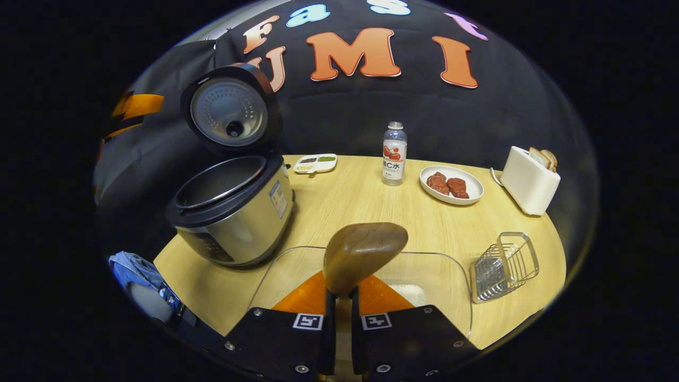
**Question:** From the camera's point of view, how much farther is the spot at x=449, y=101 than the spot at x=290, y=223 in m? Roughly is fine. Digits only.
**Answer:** 0.06

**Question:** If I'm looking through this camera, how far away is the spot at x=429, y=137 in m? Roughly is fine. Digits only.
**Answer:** 0.54

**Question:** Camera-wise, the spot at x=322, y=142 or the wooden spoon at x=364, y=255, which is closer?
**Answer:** wooden spoon at x=364, y=255

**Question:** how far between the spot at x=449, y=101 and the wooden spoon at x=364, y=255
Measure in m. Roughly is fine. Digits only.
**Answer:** 0.65

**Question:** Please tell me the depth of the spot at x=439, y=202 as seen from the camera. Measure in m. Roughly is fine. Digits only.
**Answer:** 0.37

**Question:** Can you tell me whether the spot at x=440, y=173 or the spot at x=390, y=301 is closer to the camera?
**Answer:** spot at x=390, y=301

